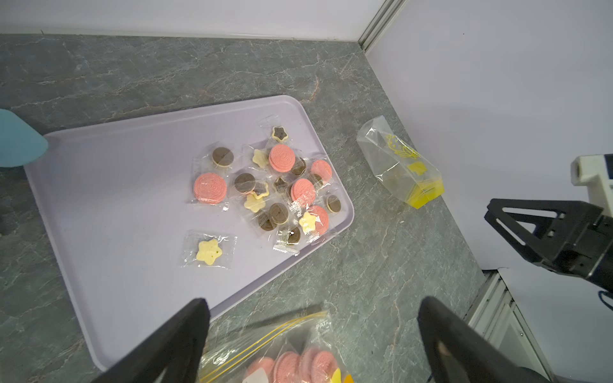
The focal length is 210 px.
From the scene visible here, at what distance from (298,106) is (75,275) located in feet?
1.285

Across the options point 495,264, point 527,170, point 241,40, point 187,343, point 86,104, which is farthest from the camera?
point 495,264

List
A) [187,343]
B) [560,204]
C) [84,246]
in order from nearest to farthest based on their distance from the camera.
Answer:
[187,343], [560,204], [84,246]

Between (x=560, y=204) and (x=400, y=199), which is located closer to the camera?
(x=560, y=204)

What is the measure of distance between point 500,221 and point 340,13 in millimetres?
550

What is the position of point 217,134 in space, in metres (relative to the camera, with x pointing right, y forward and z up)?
(-0.148, 0.348, 0.082)

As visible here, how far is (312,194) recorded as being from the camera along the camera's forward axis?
369 millimetres

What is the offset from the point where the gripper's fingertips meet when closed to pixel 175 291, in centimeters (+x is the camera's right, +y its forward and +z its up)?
(-16.3, 16.6, -6.7)

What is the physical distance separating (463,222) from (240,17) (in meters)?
0.707

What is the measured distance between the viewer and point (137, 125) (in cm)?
29.7

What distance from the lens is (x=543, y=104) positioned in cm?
42.8

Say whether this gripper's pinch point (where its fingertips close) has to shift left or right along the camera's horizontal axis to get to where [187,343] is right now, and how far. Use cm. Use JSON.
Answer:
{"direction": "left", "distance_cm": 4.7}

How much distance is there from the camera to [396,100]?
2.109ft

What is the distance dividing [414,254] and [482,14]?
0.505 m

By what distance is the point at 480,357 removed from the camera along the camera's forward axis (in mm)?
64

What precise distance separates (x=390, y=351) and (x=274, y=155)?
367mm

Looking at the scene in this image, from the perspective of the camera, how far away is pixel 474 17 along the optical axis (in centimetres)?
47.1

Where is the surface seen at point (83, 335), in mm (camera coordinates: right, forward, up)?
(-231, 220, -140)

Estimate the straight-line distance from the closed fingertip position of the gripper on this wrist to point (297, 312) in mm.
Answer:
257

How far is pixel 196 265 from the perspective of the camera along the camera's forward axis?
0.918 feet

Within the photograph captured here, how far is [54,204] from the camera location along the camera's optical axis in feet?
0.779

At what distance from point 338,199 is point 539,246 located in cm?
26.4

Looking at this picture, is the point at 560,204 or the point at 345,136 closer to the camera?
the point at 560,204

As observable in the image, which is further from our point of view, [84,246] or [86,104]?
[86,104]

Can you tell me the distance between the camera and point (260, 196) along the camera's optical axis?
33.7 centimetres

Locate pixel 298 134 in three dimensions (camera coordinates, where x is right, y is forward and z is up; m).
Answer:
(-0.020, 0.422, 0.099)

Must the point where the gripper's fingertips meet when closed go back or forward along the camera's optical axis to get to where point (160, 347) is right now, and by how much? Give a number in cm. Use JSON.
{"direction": "back", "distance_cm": 2.8}
